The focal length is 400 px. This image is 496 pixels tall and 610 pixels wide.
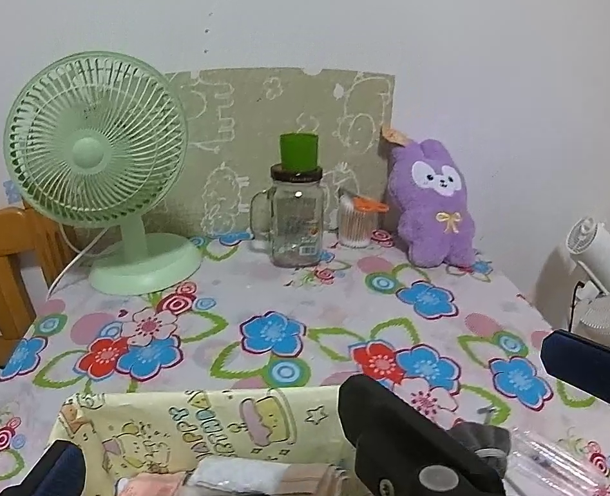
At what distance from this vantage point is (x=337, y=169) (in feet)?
2.225

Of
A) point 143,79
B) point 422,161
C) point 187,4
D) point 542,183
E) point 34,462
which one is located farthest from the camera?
point 542,183

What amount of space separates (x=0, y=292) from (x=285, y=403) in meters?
0.692

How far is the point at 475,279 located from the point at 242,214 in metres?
0.398

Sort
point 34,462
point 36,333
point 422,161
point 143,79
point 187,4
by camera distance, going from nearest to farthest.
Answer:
point 34,462 < point 143,79 < point 36,333 < point 187,4 < point 422,161

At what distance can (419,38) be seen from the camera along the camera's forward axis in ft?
1.963

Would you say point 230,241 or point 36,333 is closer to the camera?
point 36,333

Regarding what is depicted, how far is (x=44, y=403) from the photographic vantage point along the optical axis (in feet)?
1.020

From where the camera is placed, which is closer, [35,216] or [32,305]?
[35,216]

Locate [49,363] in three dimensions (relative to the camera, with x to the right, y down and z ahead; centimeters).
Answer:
(-28.7, 12.0, 36.6)

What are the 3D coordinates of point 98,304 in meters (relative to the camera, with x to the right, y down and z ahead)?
(-0.274, 0.068, 0.476)

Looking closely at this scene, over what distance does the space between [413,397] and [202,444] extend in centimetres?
21.5

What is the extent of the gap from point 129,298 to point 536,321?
56.5 centimetres

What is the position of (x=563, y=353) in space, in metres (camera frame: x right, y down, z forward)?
(0.105, 0.035, 0.130)

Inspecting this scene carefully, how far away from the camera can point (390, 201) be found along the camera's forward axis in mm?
687

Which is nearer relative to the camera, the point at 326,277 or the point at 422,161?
the point at 326,277

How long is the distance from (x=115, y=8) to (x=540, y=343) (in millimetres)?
770

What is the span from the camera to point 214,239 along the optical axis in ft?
2.164

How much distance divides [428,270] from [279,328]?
0.894 feet

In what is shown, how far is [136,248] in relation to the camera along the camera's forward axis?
1.771ft

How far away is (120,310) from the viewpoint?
465mm

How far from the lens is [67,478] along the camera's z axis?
80 millimetres

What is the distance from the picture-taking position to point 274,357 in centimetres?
39.9
